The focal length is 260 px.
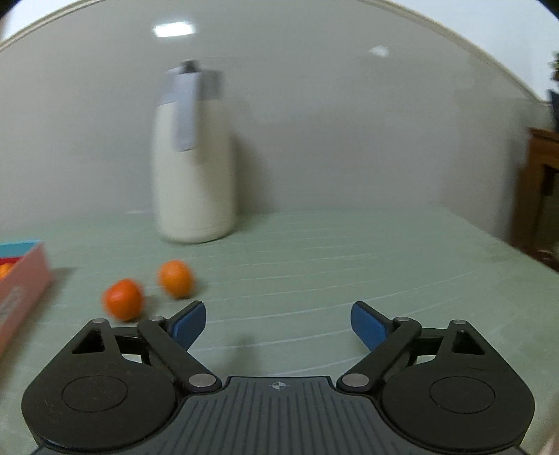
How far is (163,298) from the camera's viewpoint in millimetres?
245

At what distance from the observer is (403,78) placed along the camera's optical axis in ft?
1.57

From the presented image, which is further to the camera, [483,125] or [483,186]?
[483,186]

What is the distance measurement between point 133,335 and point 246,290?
0.620 feet

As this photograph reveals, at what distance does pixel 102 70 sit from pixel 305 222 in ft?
1.70

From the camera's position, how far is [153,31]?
1.138 ft

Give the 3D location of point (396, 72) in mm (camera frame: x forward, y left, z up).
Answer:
(470, -279, 390)

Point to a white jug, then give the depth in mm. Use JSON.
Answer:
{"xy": [194, 158], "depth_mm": 318}

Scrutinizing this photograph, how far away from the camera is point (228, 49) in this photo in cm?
39.7

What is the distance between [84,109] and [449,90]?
0.88m

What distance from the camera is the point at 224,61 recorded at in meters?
0.41

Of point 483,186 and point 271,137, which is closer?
point 271,137

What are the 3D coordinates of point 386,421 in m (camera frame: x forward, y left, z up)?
(0.041, -0.023, -0.038)

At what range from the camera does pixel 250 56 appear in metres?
0.41

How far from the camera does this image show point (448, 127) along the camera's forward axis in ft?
1.79

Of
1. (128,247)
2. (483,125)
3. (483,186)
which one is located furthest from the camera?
(483,186)

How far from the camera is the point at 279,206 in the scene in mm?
532

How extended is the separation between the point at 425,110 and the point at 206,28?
53.8cm
